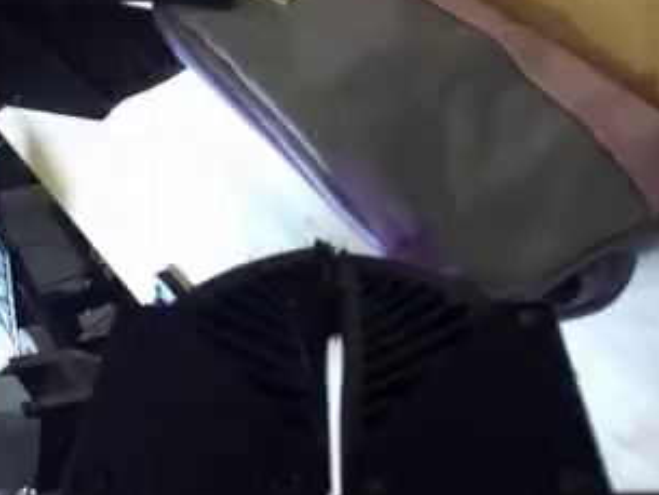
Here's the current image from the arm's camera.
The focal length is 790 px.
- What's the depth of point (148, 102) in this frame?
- 578 mm
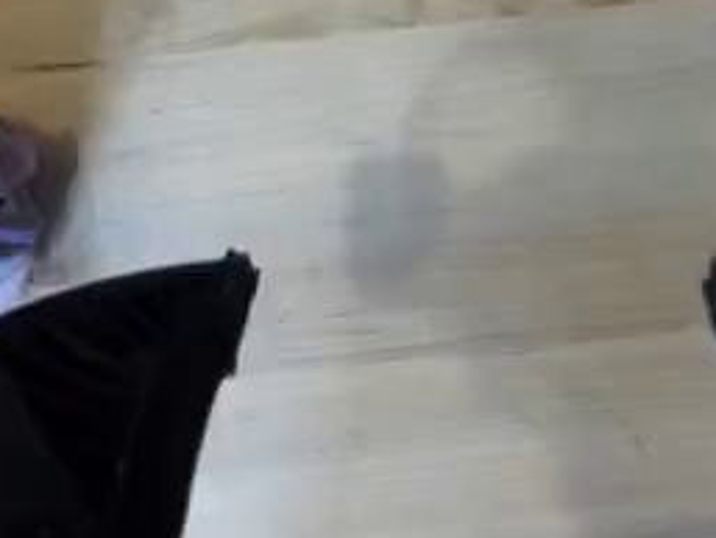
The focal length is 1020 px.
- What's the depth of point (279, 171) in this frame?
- 428 mm
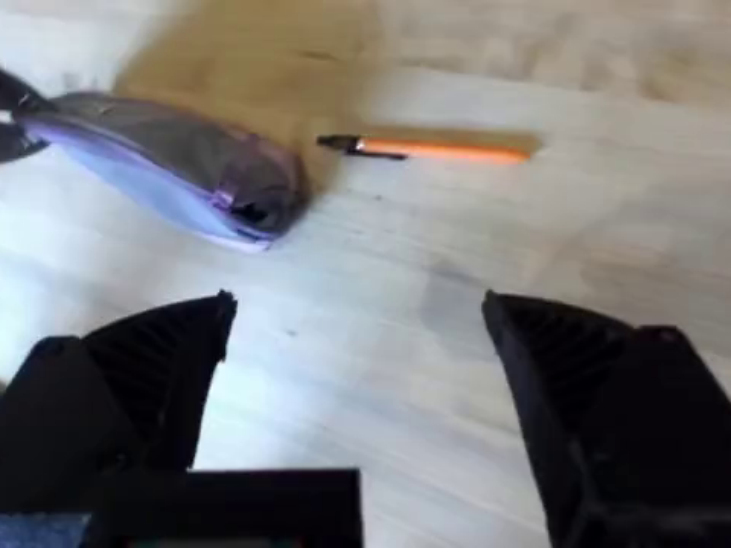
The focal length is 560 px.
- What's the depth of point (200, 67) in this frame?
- 452 mm
